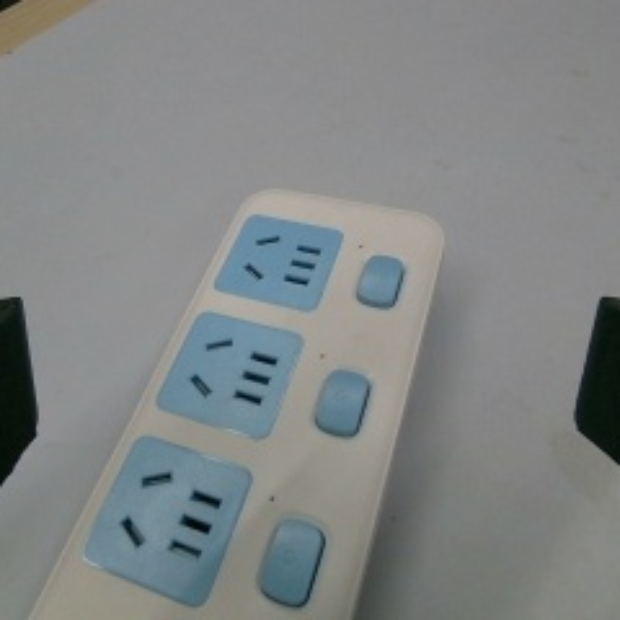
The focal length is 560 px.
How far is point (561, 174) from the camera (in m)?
0.22
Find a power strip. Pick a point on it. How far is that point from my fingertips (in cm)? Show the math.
Where the fingertips would meet: pixel (313, 320), depth ≈ 11.2 cm
Power strip: pixel (272, 414), depth ≈ 15.2 cm
Ahead = object depth - fingertip depth = 15.2 - 11.2 = 4.0 cm
Right of the fingertips ≈ -0.8 cm
Down from the fingertips ≈ 2.6 cm
Total distance = sqrt(ahead^2 + right^2 + down^2) = sqrt(4.0^2 + (-0.8)^2 + 2.6^2) = 4.8 cm
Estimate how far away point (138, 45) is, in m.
0.32
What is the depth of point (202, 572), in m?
0.13
